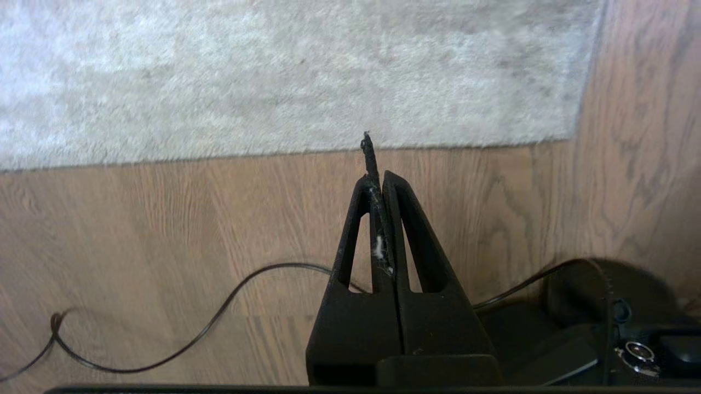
| depth to the point at (538, 40) | 39 centimeters. |
| depth of the point at (51, 261) | 56 centimeters. |
| sensor-to-point at (436, 85) distance | 42 centimeters. |
